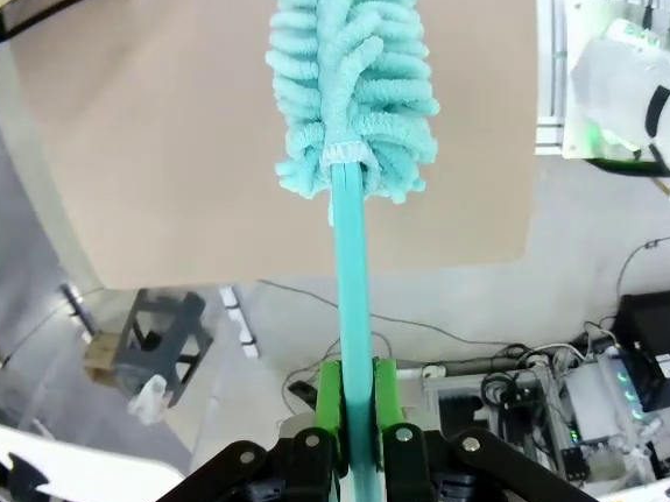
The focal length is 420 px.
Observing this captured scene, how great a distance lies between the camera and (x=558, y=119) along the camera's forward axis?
0.525 metres

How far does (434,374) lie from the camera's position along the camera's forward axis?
1.843 m

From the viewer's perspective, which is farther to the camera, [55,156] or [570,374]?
[570,374]

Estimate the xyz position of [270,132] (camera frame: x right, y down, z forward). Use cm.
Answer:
(-6.7, -12.6, 43.4)

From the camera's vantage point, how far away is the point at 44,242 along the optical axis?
168.2 centimetres

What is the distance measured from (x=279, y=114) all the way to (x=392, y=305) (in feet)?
4.519

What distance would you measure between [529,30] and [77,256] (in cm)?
197.3

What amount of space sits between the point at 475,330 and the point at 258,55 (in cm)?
162.5

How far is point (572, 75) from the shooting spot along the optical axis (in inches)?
18.97

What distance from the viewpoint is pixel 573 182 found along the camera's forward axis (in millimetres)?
1326

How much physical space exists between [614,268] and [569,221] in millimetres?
364

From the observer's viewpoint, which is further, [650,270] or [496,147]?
[650,270]

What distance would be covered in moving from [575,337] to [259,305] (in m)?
1.461

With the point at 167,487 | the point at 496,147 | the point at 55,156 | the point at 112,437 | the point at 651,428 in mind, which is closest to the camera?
the point at 496,147

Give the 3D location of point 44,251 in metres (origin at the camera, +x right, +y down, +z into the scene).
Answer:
(-1.398, -0.010, 1.708)

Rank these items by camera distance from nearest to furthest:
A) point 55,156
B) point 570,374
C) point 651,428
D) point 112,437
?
1. point 55,156
2. point 651,428
3. point 570,374
4. point 112,437

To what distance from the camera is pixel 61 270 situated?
1.777 metres

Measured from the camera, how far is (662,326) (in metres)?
1.384

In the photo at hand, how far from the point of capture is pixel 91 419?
2317 mm

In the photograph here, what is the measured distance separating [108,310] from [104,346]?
0.207 meters

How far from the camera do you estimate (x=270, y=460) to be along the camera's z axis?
0.103 metres

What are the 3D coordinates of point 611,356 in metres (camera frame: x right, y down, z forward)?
(1.322, 0.496, 1.679)
